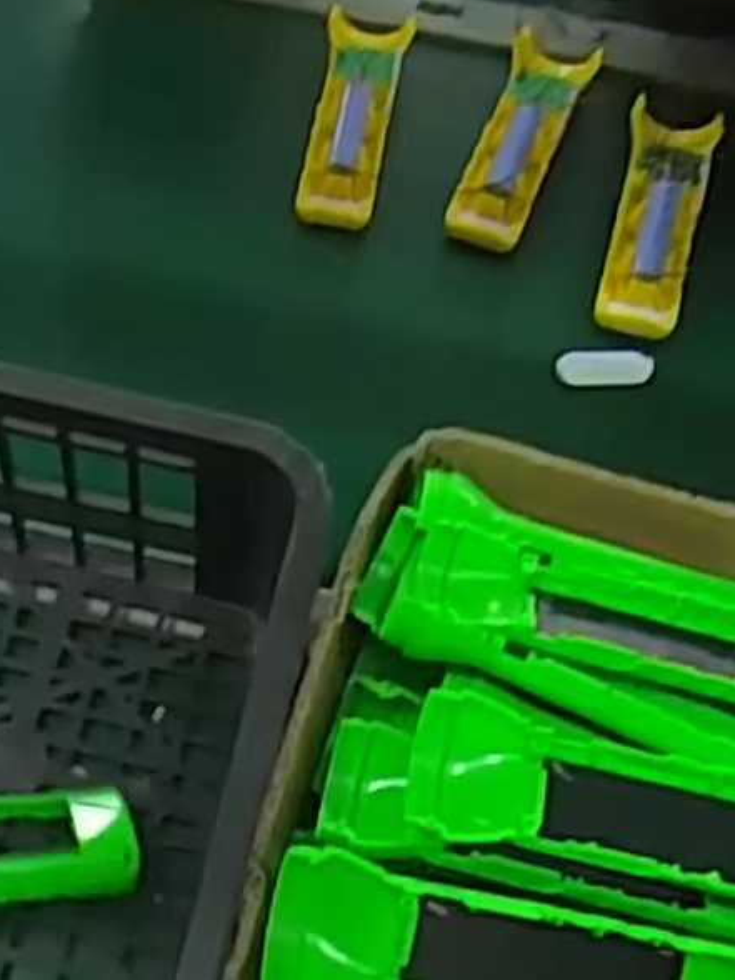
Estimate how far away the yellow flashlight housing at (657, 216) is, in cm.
75.5
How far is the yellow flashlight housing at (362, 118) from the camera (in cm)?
79.8
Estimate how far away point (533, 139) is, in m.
0.78
